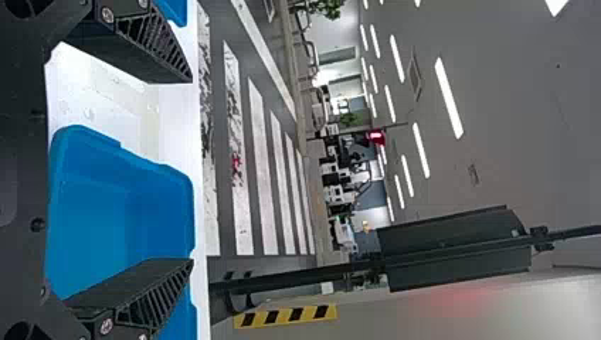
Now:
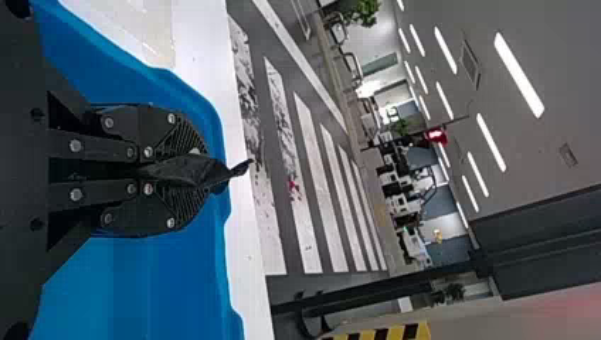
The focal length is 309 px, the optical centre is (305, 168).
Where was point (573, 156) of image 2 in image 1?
[477, 176]
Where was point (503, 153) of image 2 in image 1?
[429, 162]
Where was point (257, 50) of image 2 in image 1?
[217, 33]
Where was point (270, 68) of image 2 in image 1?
[227, 53]
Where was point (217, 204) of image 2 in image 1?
[187, 244]
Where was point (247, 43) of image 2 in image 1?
[208, 25]
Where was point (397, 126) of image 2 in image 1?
[345, 119]
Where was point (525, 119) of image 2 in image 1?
[448, 137]
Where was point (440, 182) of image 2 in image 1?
[375, 176]
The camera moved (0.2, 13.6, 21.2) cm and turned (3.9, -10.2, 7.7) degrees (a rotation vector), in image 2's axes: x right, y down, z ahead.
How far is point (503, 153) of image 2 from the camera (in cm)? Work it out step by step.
In image 1: (429, 162)
Lens distortion: small
With the camera's turn undone = (429, 162) rotated by (-3.9, 10.2, -7.7) degrees = (498, 161)
Shift in y = 161 - 153 = 8 px, too small to triangulate
Depth ≈ 547.7 cm
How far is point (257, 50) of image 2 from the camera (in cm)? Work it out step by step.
In image 1: (217, 33)
Lens distortion: small
With the camera's turn undone = (217, 33) rotated by (-3.9, 10.2, -7.7) degrees = (261, 70)
Shift in y = 70 - 50 = 20 px
Pixels from centre = 70 - 168 = -98 px
Depth = (focal length × move down - pixels from centre × move ahead) / shift = (309 × 13.6 - (-98) × 21.2) / 20 = (4202.4 - (-2077.6)) / 20 = 6280 / 20 = 314.0 cm
